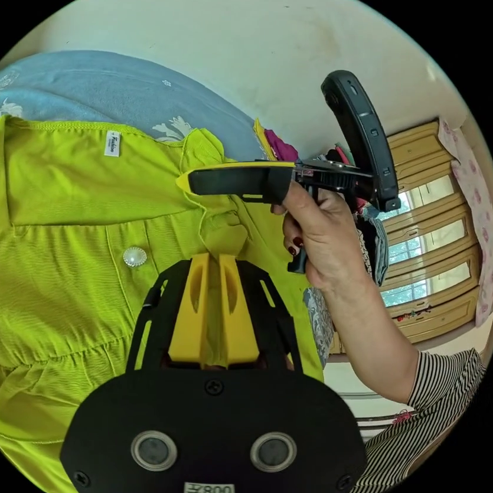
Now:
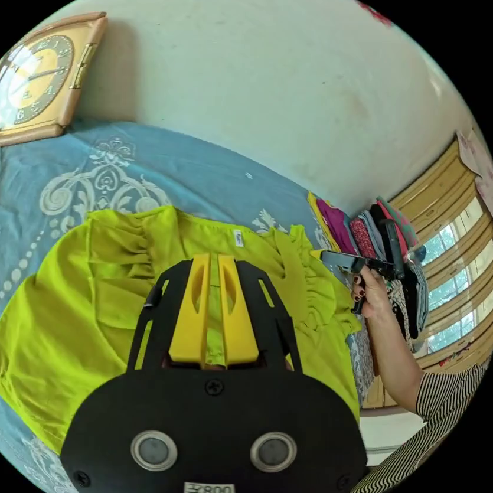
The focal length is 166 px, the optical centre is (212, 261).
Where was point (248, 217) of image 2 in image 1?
[148, 120]
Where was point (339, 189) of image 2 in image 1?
[293, 128]
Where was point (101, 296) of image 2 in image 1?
out of view
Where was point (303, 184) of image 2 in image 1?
[249, 112]
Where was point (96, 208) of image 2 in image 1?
out of view
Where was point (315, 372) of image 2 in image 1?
hidden
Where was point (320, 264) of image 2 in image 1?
hidden
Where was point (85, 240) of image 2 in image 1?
out of view
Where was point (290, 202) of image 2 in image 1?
[226, 121]
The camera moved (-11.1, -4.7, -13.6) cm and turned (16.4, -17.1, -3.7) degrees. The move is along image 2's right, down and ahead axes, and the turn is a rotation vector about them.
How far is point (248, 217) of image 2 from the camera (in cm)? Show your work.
Match in image 1: (148, 120)
Lens distortion: too large to triangulate
Estimated depth ≈ 40.2 cm
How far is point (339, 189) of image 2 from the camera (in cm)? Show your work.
Match in image 1: (293, 128)
Lens distortion: too large to triangulate
Estimated depth ≈ 82.7 cm
